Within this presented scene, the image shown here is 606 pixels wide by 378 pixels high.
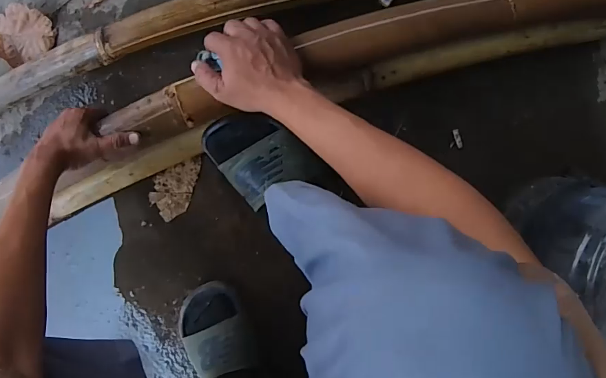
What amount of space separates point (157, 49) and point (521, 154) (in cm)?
62.8

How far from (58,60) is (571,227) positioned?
0.746m

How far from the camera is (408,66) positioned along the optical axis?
0.592 m

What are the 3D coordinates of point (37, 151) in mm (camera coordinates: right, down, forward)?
(-341, -63, 470)

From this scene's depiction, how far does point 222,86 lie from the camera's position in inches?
18.98

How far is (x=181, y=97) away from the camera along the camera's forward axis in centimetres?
52.9

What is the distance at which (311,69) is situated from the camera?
539 mm

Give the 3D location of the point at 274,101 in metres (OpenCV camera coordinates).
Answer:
(-0.032, -0.098, 0.466)

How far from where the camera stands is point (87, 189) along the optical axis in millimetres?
588

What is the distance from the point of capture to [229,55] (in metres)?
0.477

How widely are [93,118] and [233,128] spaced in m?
0.197

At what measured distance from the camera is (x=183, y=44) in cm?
62.9

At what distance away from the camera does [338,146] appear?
0.420 meters

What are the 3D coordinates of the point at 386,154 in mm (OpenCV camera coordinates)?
(77, -34, 391)

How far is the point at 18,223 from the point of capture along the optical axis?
1.180 ft
